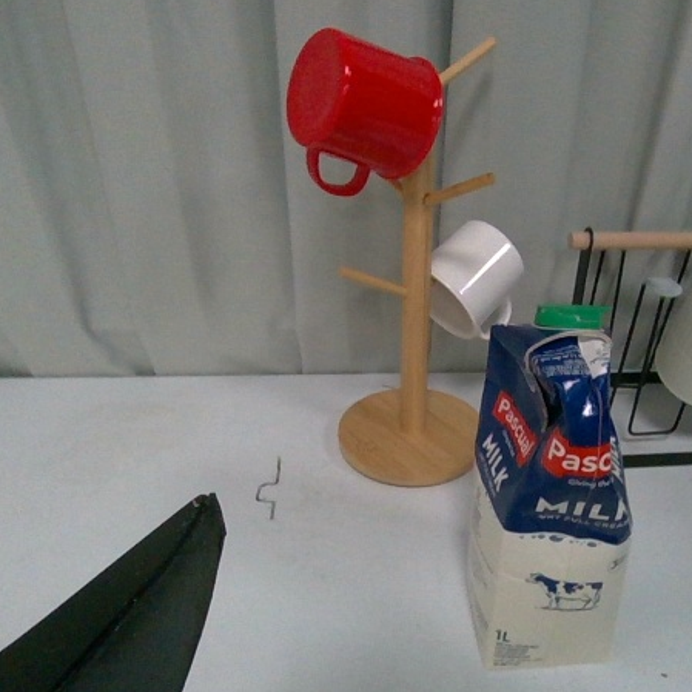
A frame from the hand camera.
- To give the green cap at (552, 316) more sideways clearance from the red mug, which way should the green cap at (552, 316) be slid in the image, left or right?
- Right.
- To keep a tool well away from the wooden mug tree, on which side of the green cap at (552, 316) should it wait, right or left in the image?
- Right.
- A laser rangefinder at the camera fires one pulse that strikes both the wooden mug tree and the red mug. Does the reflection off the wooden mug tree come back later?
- Yes.
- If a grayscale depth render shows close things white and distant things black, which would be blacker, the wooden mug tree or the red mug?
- The wooden mug tree.
